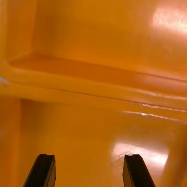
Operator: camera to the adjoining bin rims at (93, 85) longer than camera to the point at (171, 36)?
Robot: No.
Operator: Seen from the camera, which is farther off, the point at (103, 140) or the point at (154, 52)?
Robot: The point at (103, 140), by depth.
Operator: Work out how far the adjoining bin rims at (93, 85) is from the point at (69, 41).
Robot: Approximately 8.1 centimeters.
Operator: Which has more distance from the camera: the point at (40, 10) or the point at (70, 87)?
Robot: The point at (40, 10) is further.
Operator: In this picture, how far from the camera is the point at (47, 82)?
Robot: I'd say 14.7 centimeters.
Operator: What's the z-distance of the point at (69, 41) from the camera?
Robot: Somewhere near 19.6 centimeters.
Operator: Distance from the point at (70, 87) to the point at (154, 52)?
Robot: I get 13.0 centimeters.
